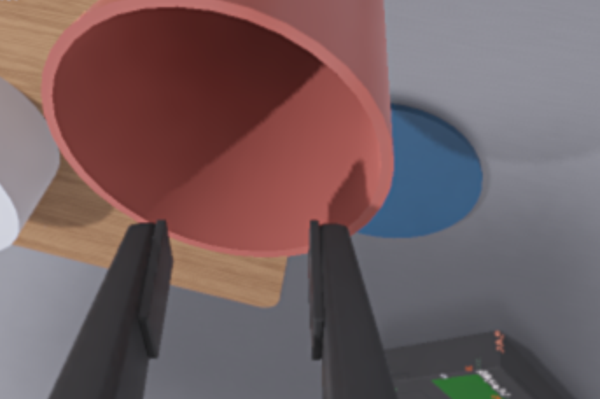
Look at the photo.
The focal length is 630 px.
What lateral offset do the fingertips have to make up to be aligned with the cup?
left: 0.7 centimetres
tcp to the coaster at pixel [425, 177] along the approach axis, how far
12.3 centimetres
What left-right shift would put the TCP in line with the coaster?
right: 8.0 centimetres
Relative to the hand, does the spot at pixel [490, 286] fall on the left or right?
right
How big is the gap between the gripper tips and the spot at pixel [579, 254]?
25.0 centimetres
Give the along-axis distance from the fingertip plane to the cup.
9.1 centimetres
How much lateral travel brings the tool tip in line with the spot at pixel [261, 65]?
right: 0.2 centimetres
